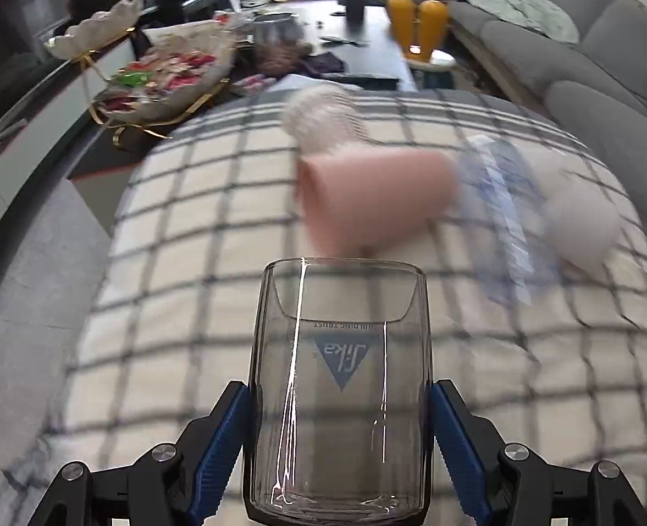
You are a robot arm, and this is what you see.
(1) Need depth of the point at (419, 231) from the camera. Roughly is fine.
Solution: 26 cm.
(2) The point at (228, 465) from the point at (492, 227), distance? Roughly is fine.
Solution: 20 cm.
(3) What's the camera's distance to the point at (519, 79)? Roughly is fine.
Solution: 94 cm.
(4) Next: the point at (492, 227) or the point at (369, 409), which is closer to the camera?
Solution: The point at (369, 409).
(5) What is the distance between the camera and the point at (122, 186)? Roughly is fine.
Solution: 55 cm.
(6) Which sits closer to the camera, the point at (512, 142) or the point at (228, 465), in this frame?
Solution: The point at (228, 465).
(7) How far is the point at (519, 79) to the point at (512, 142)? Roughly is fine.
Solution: 93 cm.
